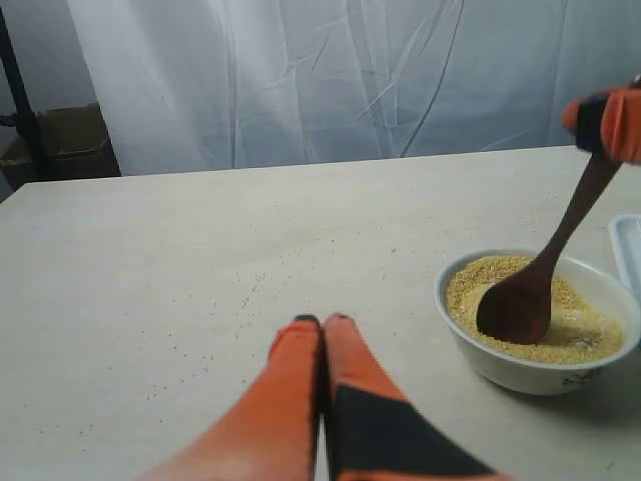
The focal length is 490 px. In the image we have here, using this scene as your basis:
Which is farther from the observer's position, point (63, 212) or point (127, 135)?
point (127, 135)

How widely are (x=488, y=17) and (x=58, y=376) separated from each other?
2.209ft

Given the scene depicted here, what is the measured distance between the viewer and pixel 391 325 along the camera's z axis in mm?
402

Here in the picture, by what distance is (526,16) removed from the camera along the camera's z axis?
0.694m

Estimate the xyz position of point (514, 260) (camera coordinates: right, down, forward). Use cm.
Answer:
(15.0, 3.2, 38.0)

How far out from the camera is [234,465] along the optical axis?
0.061m

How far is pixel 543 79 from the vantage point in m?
0.734

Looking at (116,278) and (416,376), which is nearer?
(416,376)

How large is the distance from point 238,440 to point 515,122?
0.788 meters

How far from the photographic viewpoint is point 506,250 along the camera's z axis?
0.386m

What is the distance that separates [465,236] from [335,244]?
13.4cm

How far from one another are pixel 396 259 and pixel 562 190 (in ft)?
0.795

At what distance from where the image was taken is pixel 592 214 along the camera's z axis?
531mm

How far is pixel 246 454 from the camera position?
64 mm

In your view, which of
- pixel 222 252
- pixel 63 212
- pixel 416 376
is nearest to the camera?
pixel 416 376

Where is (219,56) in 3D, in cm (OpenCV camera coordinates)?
(-14.7, -24.1, 73.8)

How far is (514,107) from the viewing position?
756 millimetres
